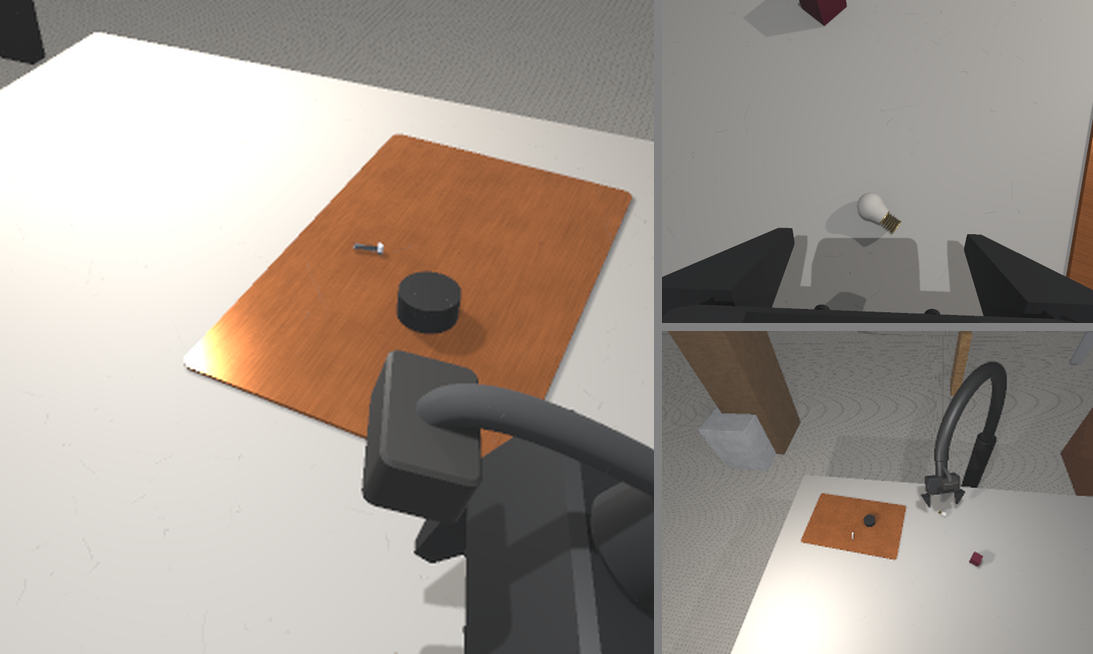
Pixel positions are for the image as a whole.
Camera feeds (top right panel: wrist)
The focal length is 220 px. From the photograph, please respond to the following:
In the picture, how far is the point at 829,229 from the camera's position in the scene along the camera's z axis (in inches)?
6.68

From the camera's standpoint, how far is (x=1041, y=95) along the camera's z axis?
0.19 metres

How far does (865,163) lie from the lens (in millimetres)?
181

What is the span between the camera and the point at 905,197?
0.17 metres

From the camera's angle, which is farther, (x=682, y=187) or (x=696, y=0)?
(x=696, y=0)

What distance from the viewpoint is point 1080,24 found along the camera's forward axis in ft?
0.69

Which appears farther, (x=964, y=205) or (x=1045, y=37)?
(x=1045, y=37)

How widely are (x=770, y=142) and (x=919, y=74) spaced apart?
144mm

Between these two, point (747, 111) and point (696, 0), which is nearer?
point (747, 111)

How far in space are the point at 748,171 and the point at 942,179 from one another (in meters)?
0.16

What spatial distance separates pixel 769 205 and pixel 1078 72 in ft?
0.96

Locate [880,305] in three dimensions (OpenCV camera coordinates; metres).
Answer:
(0.002, 0.103, 0.157)

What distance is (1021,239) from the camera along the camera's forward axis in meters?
0.17

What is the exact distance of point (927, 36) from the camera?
8.27 inches

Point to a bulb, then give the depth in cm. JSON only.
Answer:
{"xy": [876, 211], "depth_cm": 15.5}

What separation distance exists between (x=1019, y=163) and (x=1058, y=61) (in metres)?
0.11

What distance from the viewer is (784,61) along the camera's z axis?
20.5 centimetres

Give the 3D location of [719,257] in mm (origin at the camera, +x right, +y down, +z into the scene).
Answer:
(-66, 40, 92)
